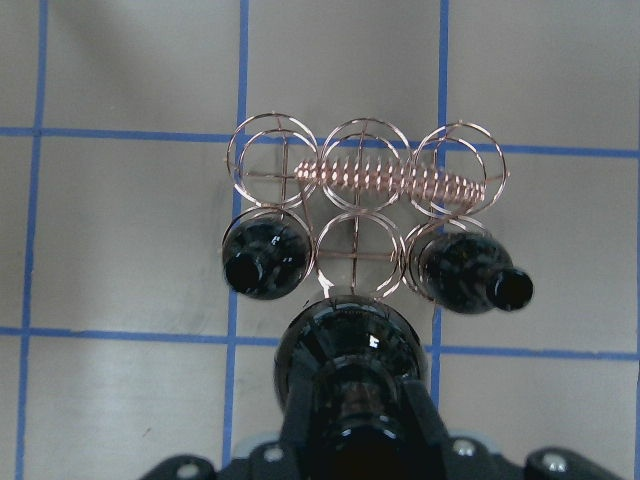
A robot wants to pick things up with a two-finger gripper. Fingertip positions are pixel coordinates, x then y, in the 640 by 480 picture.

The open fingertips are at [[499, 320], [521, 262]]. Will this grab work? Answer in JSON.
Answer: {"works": true}

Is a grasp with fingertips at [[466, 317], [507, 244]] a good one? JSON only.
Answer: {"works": true}

